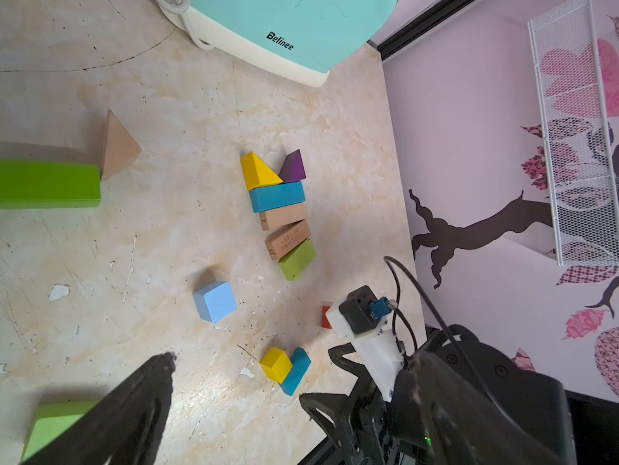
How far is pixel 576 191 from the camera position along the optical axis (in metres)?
0.535

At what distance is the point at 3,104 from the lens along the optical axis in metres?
0.180

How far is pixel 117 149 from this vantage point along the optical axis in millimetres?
210

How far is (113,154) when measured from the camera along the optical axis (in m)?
0.208

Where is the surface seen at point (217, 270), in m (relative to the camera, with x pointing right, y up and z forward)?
(-0.109, -0.041, 0.298)

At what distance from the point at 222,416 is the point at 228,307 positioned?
117 mm

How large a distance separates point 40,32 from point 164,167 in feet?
0.456

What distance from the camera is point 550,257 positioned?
58.3cm

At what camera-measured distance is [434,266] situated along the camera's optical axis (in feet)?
2.399

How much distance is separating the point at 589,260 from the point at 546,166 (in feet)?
0.607

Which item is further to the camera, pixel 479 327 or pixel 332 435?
pixel 479 327

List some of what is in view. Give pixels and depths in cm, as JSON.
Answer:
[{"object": "tan wedge", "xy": [118, 146], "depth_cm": 21.1}, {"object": "light blue cube", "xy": [215, 301], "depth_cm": 26.2}, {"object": "long green bar", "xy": [45, 183], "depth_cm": 17.4}]

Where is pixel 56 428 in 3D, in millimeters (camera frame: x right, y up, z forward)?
(-178, -129, 172)

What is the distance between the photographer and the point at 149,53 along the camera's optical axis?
26.3 centimetres

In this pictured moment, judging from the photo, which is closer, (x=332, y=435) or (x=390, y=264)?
(x=332, y=435)

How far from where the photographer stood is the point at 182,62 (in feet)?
0.955

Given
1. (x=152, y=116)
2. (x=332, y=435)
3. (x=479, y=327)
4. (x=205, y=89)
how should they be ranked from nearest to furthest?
(x=152, y=116) → (x=332, y=435) → (x=205, y=89) → (x=479, y=327)

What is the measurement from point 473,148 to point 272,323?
1.989ft
